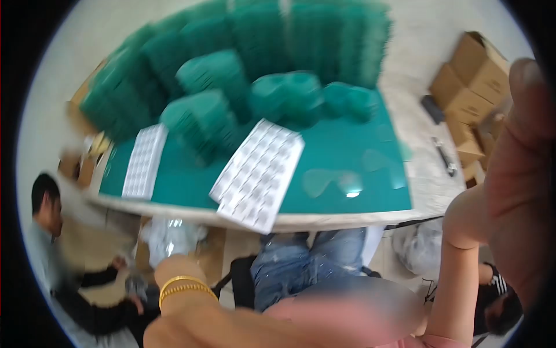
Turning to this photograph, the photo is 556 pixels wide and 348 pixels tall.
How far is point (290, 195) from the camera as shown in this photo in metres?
0.444

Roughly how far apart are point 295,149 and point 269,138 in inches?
3.05

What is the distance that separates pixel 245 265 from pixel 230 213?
0.335 m

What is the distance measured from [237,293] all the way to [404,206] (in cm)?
64.3

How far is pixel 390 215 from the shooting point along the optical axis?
0.417 metres

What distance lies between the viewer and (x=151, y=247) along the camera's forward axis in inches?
28.87

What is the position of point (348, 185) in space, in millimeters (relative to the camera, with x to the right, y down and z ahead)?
(155, 24, 451)

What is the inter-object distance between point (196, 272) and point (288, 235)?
438 mm

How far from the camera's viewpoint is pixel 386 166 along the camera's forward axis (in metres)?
0.470

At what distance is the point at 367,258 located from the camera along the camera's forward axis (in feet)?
3.425

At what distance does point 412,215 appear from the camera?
0.416m

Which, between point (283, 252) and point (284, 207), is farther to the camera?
point (283, 252)

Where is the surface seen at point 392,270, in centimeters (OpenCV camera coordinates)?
(75.2, 69.4, 101.5)

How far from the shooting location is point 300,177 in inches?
18.09

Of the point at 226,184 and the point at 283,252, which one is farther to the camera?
the point at 283,252

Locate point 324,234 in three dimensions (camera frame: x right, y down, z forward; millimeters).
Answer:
(114, 193, 558)

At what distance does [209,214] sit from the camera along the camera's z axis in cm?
41.5

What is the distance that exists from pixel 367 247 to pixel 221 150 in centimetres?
107.7

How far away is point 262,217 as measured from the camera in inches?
16.01

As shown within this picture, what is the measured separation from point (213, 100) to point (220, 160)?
187 mm

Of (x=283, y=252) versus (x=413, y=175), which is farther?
(x=283, y=252)
